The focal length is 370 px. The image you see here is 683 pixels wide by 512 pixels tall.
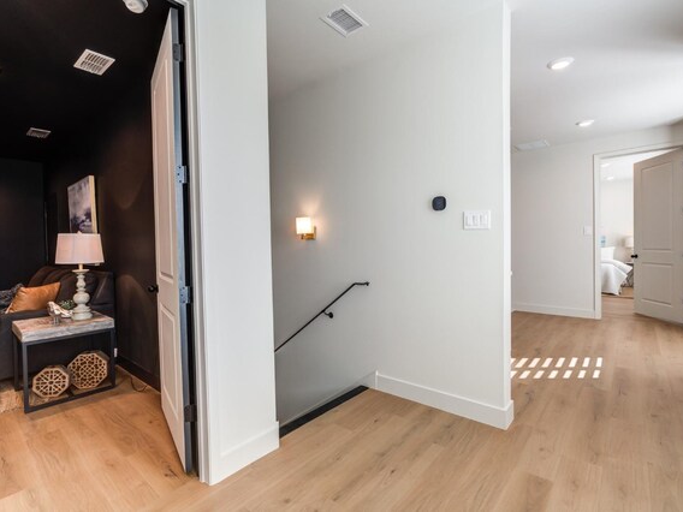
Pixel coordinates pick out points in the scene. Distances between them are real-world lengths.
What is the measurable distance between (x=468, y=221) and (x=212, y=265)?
161 cm

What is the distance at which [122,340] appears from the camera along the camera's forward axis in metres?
3.43

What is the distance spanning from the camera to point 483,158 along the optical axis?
235cm

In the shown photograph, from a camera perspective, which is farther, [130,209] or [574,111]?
[574,111]

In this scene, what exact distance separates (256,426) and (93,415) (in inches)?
53.1

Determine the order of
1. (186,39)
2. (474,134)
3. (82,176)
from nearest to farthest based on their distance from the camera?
1. (186,39)
2. (474,134)
3. (82,176)

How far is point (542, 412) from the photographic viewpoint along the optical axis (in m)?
2.56

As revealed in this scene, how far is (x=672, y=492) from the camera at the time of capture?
1.77m

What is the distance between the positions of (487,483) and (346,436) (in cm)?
77

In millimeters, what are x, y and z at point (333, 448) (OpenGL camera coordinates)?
(-47, -1072, -2067)

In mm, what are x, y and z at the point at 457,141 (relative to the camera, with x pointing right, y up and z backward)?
(750, 749, -2458)

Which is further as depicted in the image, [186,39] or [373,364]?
[373,364]

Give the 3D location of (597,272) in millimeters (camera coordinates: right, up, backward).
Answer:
(3537, -223, -5336)

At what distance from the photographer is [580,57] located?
3.02 m

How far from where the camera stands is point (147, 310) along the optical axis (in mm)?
2937

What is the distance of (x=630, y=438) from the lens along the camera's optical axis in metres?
2.24

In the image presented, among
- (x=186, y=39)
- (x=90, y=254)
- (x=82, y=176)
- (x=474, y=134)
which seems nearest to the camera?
(x=186, y=39)

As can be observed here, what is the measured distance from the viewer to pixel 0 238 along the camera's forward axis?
5242 mm

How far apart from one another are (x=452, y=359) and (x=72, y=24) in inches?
126

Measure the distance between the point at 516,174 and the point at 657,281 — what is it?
240cm

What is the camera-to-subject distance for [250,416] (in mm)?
1933

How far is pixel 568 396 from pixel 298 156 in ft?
9.70

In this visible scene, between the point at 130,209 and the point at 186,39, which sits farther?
the point at 130,209
